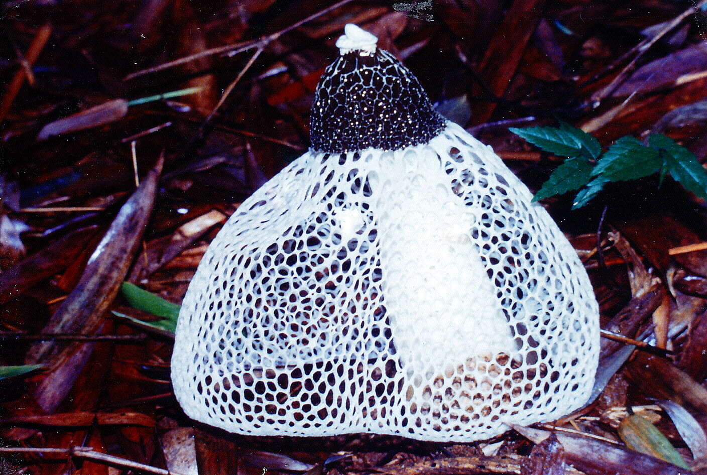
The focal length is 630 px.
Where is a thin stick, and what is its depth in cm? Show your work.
Location: (230, 90)
Edge pixels: (199, 135), (260, 48)
Span in the image = √((260 − 199)² + (135 − 48)²) = 106 px
Actual span ≈ 4.8 cm
Distance = focal length × actual span / span in the image = 630 × 4.8 / 106 = 28.5 cm
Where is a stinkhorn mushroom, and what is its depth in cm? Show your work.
Location: (387, 282)
Edge pixels: (186, 297), (582, 268)
Span in the image = √((582 − 186)² + (297 − 268)²) = 397 px
Actual span ≈ 12.5 cm
Distance = focal length × actual span / span in the image = 630 × 12.5 / 397 = 19.8 cm
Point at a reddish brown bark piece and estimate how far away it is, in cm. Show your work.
Location: (93, 295)
Edge pixels: (39, 403), (160, 157)
Span in the image = √((160 − 39)² + (403 − 157)²) = 274 px
Actual span ≈ 11.0 cm
Distance = focal length × actual span / span in the image = 630 × 11.0 / 274 = 25.3 cm
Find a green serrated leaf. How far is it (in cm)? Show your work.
Location: (551, 140)
Edge pixels: (508, 128), (581, 148)
Span in the image = √((581 − 508)² + (148 − 128)²) = 76 px
Actual span ≈ 2.5 cm
Distance = focal length × actual span / span in the image = 630 × 2.5 / 76 = 20.7 cm
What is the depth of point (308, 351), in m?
0.202
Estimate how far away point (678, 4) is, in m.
0.269
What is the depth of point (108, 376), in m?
0.242
